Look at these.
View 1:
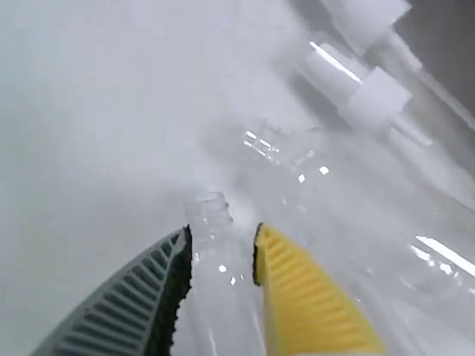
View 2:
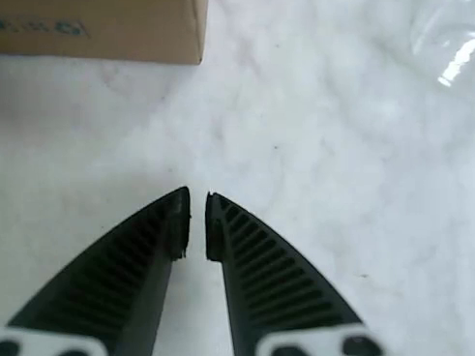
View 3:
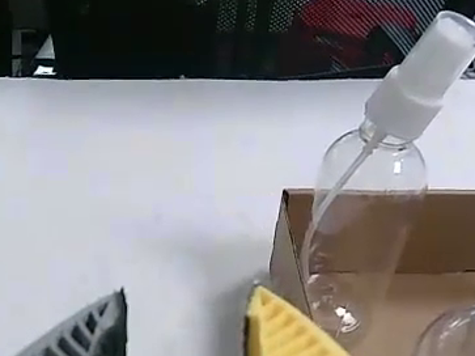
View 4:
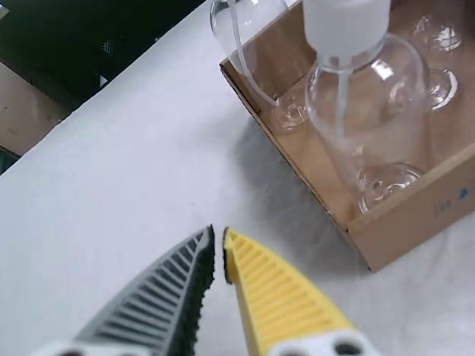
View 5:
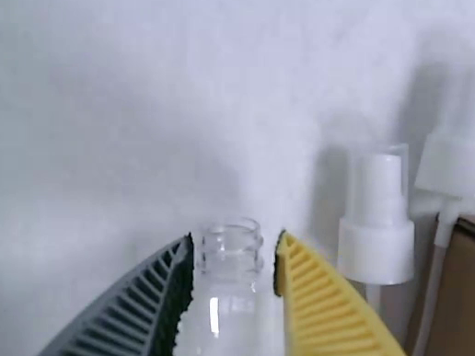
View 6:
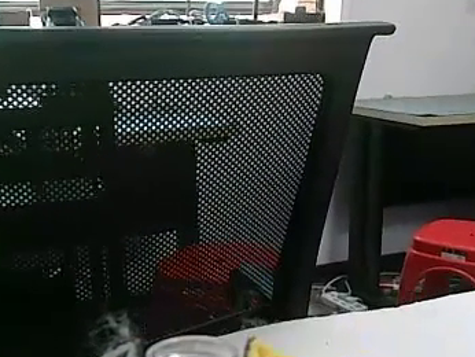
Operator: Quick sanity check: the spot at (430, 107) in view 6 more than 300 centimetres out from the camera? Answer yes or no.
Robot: no
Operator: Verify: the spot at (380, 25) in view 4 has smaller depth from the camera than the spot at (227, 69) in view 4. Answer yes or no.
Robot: yes
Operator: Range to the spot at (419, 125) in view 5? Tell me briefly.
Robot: Its depth is about 13.4 centimetres.
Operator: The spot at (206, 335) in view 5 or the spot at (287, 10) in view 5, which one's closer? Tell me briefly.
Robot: That would be the spot at (287, 10) in view 5.
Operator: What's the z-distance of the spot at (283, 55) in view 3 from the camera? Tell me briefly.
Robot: The depth is 57.1 centimetres.
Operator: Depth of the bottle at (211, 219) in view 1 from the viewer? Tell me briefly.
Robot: Around 18.4 centimetres.
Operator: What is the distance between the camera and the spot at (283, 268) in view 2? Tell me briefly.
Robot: 10.5 centimetres.
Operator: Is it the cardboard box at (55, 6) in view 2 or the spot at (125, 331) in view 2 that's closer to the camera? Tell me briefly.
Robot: It's the spot at (125, 331) in view 2.
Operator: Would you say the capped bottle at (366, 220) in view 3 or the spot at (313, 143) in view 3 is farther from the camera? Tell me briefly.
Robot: The spot at (313, 143) in view 3 is more distant.
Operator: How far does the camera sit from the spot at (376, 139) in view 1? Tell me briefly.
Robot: The depth is 16.7 centimetres.
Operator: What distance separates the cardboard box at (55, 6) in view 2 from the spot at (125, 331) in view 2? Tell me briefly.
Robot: About 9.0 centimetres, straight-line.
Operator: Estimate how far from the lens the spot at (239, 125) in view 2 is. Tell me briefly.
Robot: It's 16.8 centimetres away.
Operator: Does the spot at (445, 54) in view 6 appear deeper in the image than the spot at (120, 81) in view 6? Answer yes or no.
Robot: yes
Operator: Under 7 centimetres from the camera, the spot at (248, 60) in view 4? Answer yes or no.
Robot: no
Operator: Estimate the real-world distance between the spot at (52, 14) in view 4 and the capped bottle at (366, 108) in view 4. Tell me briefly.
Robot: Around 45.2 centimetres.
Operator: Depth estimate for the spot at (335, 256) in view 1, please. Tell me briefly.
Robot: It's roughly 18.1 centimetres from the lens.
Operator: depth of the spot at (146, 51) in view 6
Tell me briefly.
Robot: 37.5 centimetres or so.
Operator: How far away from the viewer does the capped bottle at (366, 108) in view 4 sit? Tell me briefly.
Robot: About 10.1 centimetres from the camera.
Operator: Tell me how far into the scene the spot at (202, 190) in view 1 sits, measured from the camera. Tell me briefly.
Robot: The camera is 18.0 centimetres from the spot at (202, 190) in view 1.
